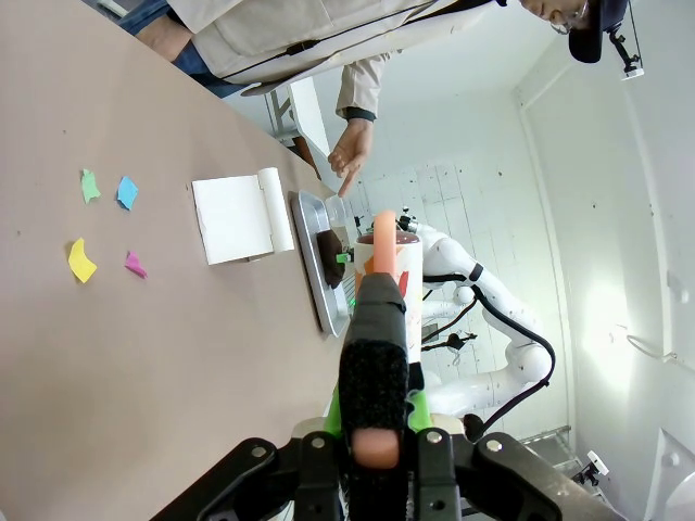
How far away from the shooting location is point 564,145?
9.543 feet

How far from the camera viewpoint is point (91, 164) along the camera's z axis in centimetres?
26.7

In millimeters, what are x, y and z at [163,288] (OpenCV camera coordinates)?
(-174, 21, 345)

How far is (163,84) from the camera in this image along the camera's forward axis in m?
0.400

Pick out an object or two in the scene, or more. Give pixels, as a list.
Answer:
- white lint roller (388, 262)

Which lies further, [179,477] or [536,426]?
[536,426]

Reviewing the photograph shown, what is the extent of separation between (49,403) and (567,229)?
12.393ft

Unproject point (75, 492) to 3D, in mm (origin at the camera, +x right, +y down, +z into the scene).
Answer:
(-173, 144, 177)

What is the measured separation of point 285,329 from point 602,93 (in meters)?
2.648

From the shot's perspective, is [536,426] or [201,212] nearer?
[201,212]

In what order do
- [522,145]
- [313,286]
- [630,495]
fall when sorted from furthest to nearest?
[522,145] → [630,495] → [313,286]

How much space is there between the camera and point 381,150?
389.6cm

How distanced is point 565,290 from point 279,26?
374.0cm

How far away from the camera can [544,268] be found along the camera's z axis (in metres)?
3.645

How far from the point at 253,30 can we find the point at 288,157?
1.200 ft

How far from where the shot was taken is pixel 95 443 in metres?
0.211

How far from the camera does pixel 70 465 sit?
18.2 cm

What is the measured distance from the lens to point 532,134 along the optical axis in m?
3.514
